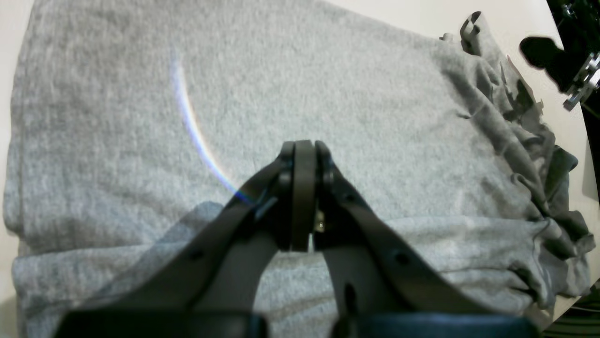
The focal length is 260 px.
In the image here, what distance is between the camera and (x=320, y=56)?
26.1 cm

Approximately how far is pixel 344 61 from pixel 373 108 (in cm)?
5.9

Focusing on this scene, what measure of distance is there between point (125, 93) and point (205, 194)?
89 mm

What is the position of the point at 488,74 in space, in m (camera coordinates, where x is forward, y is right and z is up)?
(0.363, 0.264, 0.140)

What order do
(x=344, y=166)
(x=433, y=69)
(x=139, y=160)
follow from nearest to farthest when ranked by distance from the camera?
(x=139, y=160) < (x=344, y=166) < (x=433, y=69)

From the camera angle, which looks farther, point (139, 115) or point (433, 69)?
point (433, 69)

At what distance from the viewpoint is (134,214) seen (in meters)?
0.163

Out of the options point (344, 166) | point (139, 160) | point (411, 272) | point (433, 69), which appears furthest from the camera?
point (433, 69)

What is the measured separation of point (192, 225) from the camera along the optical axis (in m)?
0.176

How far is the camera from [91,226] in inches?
6.00

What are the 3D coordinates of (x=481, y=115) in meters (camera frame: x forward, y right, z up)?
(0.345, 0.241, 0.077)

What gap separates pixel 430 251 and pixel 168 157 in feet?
0.844

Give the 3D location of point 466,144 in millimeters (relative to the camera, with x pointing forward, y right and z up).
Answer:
(332, 211, 36)

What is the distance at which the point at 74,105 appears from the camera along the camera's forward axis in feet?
0.528

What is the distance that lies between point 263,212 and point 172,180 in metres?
0.120

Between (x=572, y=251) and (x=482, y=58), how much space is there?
0.302m

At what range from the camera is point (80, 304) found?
14.3cm

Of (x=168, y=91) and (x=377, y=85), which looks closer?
(x=168, y=91)

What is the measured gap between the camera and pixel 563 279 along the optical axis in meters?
0.334

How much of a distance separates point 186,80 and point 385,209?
0.210 meters

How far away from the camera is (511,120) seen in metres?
0.372

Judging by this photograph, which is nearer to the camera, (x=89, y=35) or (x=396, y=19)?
(x=89, y=35)

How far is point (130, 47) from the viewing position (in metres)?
0.182
